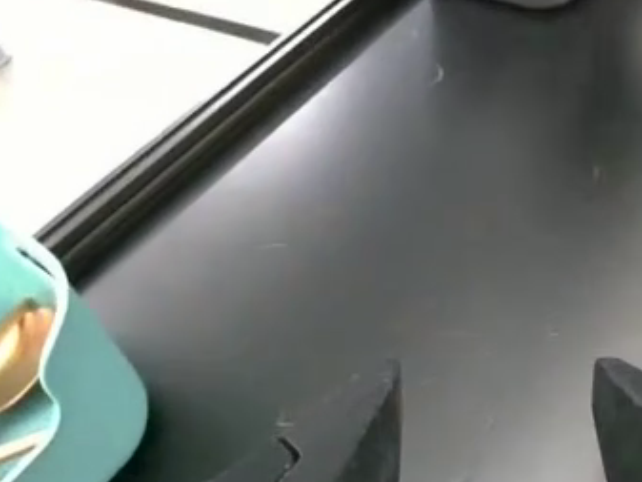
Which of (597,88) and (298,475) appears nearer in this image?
(298,475)

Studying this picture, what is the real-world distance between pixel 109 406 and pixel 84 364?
2.3 cm

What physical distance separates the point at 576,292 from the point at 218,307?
0.551ft

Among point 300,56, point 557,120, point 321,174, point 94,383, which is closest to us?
point 94,383

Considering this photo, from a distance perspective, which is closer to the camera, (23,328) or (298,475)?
(298,475)

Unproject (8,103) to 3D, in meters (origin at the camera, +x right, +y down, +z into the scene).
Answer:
(-1.098, -0.486, 2.505)

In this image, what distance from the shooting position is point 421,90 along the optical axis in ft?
1.212

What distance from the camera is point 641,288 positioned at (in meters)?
0.234

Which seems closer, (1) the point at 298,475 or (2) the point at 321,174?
(1) the point at 298,475

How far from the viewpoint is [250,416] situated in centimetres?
26.3

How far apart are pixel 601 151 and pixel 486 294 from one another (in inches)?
3.96

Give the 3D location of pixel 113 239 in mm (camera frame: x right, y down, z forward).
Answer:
(-111, 0, 369)

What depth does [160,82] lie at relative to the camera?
2259 mm

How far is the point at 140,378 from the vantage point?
27.9cm

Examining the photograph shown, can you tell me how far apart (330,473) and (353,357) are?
0.659 ft

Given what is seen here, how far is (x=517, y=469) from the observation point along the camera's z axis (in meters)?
0.206

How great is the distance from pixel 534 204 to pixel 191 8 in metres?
2.522

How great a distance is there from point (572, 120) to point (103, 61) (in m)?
2.442

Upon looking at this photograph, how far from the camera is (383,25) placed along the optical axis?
1.414 feet

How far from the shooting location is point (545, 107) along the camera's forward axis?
1.067ft

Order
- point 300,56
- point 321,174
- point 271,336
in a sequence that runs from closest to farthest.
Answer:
point 271,336 < point 321,174 < point 300,56

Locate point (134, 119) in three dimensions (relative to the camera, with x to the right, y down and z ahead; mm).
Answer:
(-581, -387, 2160)

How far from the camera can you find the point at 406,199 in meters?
0.315
